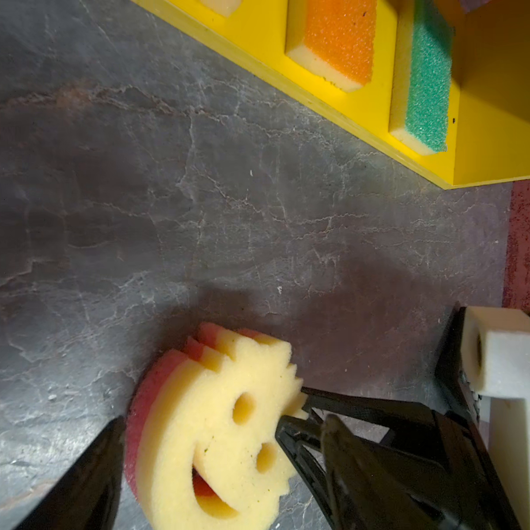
Question: What's the along-axis gap between the gripper tips and the round smiley sponge located at column 207, row 468? In inches, please. Just the number.
Answer: 1.0

Question: on the wrist cam picture how far up or down is the round smiley sponge located at column 207, row 468 from where the fingers aim
In inches, please.
Answer: down 2.3

